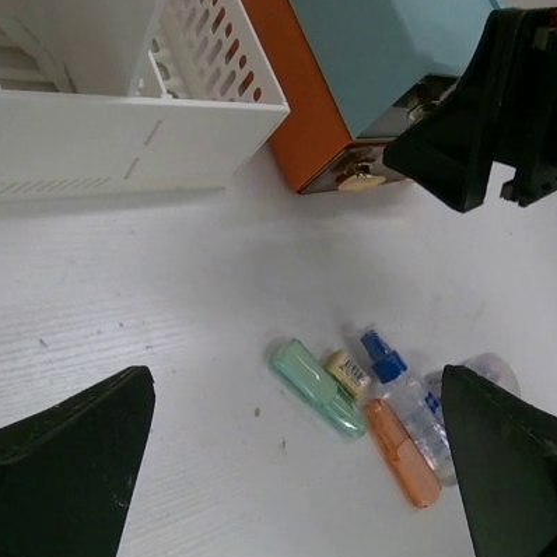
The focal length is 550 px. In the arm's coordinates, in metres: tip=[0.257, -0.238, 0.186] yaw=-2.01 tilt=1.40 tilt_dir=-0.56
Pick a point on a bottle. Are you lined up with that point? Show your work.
Bottle: pixel (402, 389)
Where the gripper would land, going straight down: (104, 479)
Offset right in the image ≈ 0.198 m
Offset up in the image ≈ 0.083 m
Image right, in the arm's axes = (cos(yaw), sin(yaw)) = (cos(-2.01), sin(-2.01)) = (-0.425, -0.905)
Image up, in the arm's axes = (-sin(yaw), cos(yaw)) = (0.905, -0.425)
Move = offset right * image right + offset up * image up = 0.198 * (-0.425, -0.905) + 0.083 * (0.905, -0.425) = (-0.009, -0.214) m
New position = tip + move = (0.257, -0.238) + (-0.009, -0.214) = (0.248, -0.452) m
Length of the move = sqrt((-0.009)^2 + (-0.214)^2) = 0.214 m
Lined up (within 0.02 m)? 0.214 >= 0.02, so no
